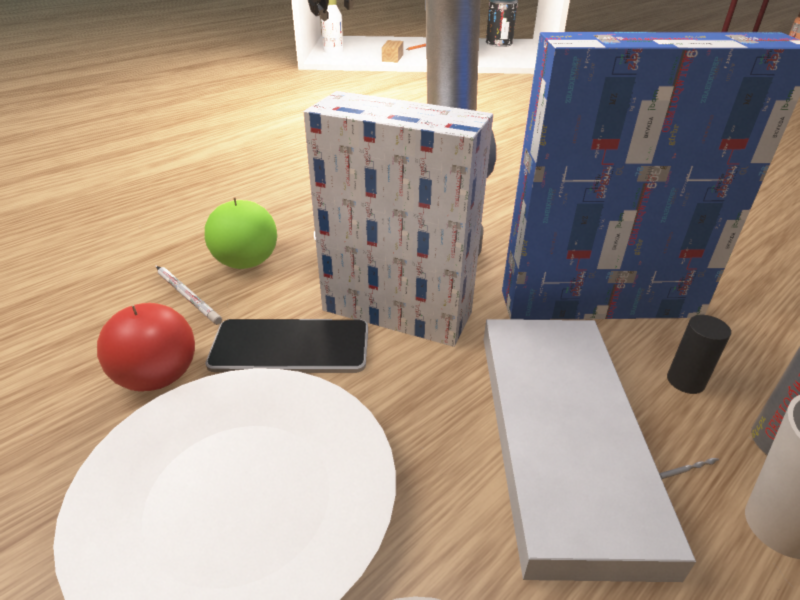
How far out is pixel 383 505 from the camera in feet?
1.331

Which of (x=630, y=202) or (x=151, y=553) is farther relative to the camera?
(x=630, y=202)

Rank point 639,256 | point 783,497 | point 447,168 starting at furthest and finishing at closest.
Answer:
1. point 639,256
2. point 447,168
3. point 783,497

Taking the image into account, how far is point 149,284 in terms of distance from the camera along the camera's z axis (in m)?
0.655

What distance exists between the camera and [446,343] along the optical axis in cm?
57.4

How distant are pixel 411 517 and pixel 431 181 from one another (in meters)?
0.270

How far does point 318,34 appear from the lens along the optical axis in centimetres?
155.8

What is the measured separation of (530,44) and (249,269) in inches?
47.79

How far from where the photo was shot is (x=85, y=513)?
40.2cm

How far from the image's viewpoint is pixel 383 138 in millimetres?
470

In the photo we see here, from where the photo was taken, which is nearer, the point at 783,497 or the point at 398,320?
the point at 783,497

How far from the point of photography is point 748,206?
531 mm

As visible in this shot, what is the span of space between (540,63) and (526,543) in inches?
15.09

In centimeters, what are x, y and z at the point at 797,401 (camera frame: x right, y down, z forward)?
(26.7, 6.8, 37.6)

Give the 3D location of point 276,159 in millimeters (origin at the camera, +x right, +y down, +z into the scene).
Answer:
(-208, -236, 943)

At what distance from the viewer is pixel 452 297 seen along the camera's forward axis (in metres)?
0.537

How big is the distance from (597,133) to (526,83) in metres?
0.899
